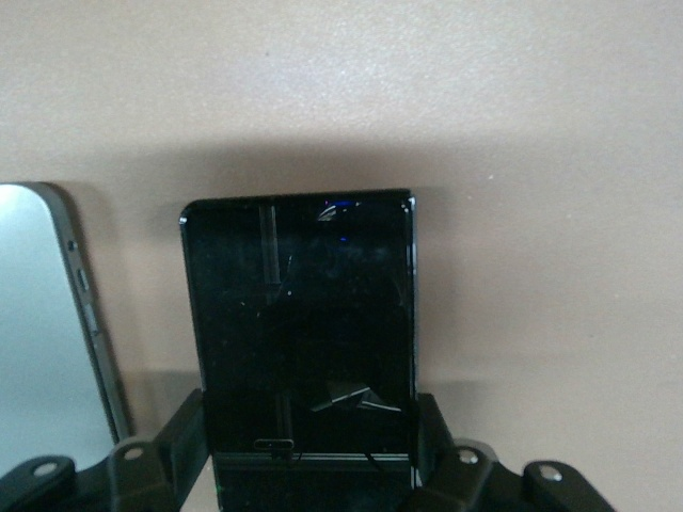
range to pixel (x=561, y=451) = 6.2 in.
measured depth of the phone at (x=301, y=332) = 4.9 in.
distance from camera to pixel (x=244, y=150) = 5.1 in.
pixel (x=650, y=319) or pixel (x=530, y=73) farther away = Pixel (x=650, y=319).
